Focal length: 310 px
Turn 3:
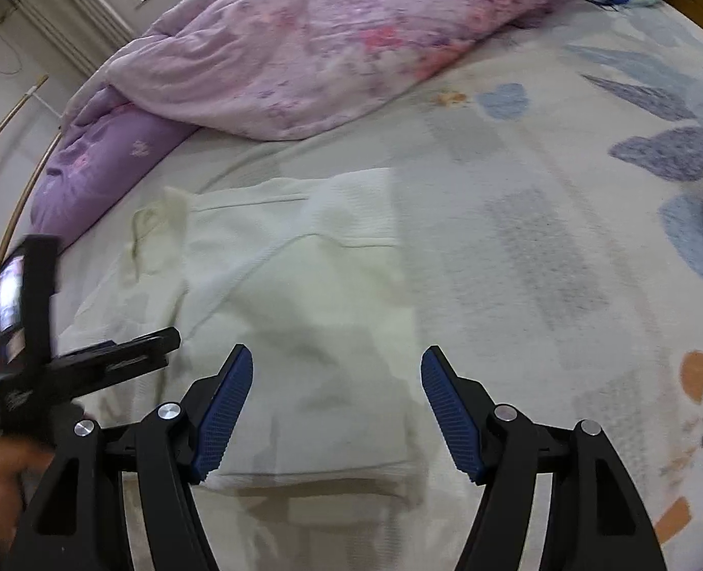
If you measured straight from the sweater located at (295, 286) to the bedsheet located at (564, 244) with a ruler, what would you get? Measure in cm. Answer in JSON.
{"answer_cm": 22.8}
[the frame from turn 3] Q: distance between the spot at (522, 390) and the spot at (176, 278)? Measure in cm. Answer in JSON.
{"answer_cm": 36.8}
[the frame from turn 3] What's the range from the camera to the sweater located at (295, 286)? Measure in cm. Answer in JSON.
{"answer_cm": 27.2}
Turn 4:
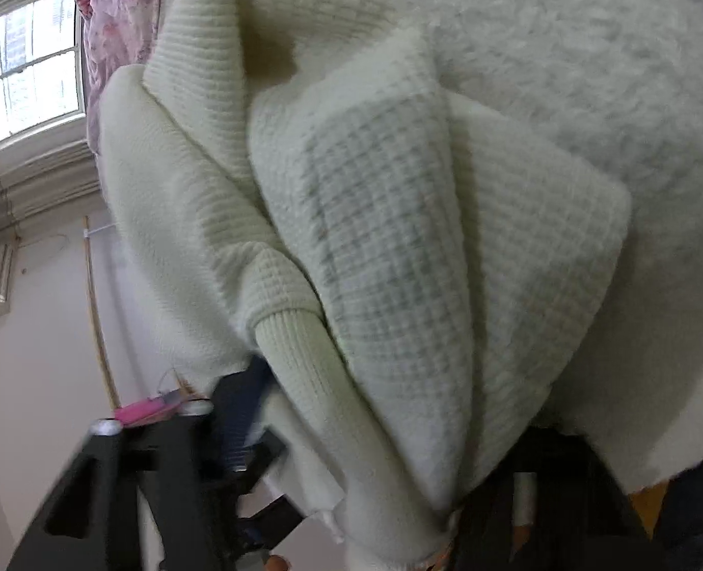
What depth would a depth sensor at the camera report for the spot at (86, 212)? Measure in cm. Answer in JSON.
{"answer_cm": 253.8}
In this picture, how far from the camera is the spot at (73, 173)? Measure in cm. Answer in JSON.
{"answer_cm": 211.4}
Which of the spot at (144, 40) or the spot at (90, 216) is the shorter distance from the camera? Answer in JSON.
{"answer": "spot at (144, 40)"}
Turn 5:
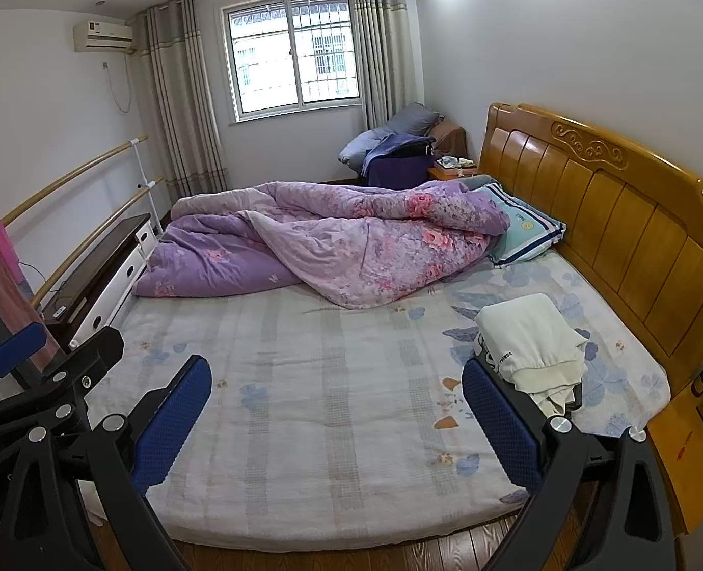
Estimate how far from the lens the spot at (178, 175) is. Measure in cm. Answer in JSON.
{"answer_cm": 311.9}
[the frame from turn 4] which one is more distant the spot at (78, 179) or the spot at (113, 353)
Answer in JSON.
{"answer": "spot at (78, 179)"}
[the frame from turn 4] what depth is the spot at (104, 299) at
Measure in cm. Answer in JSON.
{"answer_cm": 205.1}
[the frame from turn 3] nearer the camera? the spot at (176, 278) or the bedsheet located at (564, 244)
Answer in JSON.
{"answer": "bedsheet located at (564, 244)"}
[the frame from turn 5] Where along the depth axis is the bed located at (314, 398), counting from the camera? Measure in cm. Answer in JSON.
{"answer_cm": 82.9}
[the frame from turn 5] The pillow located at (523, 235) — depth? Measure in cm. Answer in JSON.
{"answer_cm": 125.0}
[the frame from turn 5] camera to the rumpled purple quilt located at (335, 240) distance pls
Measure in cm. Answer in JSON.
{"answer_cm": 123.8}
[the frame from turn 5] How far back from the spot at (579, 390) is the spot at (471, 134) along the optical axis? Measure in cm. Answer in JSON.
{"answer_cm": 157.1}
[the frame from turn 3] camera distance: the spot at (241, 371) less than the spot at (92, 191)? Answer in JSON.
{"answer": true}
